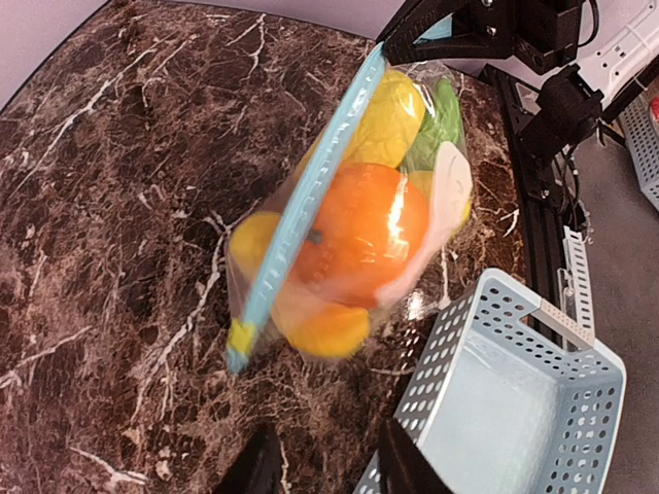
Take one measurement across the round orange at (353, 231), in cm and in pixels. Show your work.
Real size ≈ 4.8 cm
Opposite edges: (317, 214), (410, 258)
Apparent size = √((410 - 317)² + (258 - 214)²) = 103 px
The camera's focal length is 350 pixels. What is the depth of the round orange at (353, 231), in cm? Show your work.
Depth = focal length · real size / apparent size = 350 · 4.8 / 103 = 16.3 cm
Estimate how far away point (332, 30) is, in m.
0.492
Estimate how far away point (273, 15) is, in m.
0.483
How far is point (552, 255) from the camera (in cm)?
38.6
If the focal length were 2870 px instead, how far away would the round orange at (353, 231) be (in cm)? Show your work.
Depth = focal length · real size / apparent size = 2870 · 4.8 / 103 = 133.7 cm
